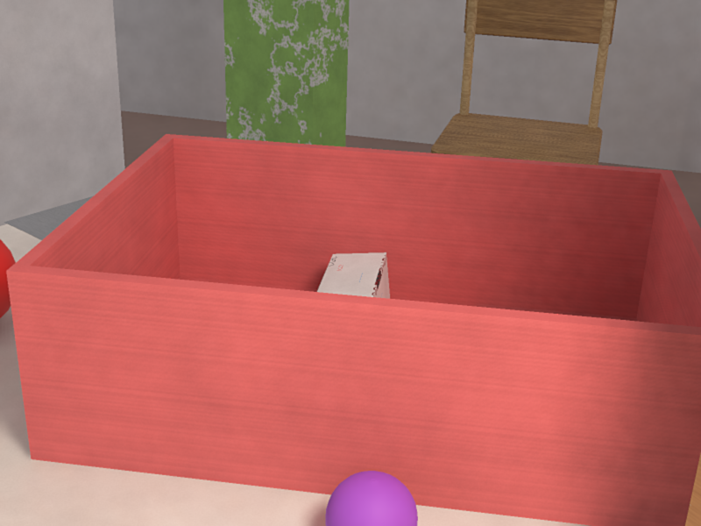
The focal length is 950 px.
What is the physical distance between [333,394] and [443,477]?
0.248 feet

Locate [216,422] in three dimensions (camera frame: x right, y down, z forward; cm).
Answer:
(-7.3, 8.8, 52.2)

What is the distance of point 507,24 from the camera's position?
274.2 cm

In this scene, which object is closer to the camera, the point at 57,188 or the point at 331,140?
the point at 57,188

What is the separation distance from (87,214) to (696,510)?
1.244 feet

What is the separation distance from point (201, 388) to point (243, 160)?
259 mm

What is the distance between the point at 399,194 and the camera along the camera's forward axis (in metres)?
0.720

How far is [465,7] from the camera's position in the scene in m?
2.756

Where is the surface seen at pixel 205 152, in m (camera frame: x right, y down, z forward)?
(-0.111, -0.084, 0.730)

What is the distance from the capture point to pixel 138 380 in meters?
0.518

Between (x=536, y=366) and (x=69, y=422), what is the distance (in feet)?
0.857

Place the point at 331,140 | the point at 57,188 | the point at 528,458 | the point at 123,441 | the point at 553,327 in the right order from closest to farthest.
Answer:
the point at 553,327 < the point at 528,458 < the point at 123,441 < the point at 57,188 < the point at 331,140

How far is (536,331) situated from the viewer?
0.471 meters

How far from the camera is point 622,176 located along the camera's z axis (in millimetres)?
689

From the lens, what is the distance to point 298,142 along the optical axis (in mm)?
2102

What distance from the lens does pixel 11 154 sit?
1117mm

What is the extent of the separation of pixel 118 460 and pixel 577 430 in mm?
256

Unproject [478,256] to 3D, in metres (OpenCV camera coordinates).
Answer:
(0.098, -0.005, 0.731)

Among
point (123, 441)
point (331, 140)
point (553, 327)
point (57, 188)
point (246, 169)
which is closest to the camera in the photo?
point (553, 327)

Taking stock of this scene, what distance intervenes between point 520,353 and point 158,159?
339 millimetres

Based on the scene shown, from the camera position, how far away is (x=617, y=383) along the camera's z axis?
1.561 feet

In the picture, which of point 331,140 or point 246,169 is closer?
point 246,169
